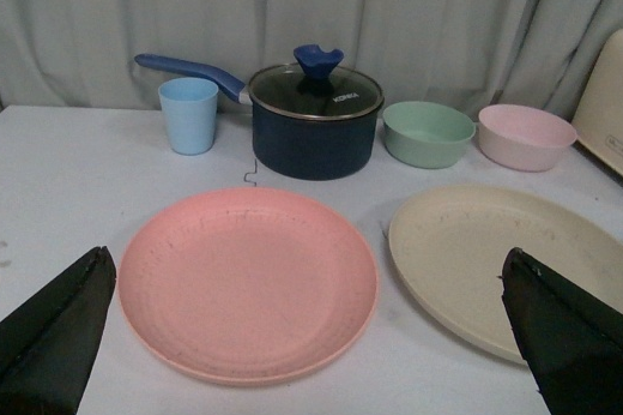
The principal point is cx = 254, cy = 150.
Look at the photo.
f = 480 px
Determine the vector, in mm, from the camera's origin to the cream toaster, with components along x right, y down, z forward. 454, -39, 614
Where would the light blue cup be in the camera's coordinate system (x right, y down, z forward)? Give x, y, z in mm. -90, -70, 641
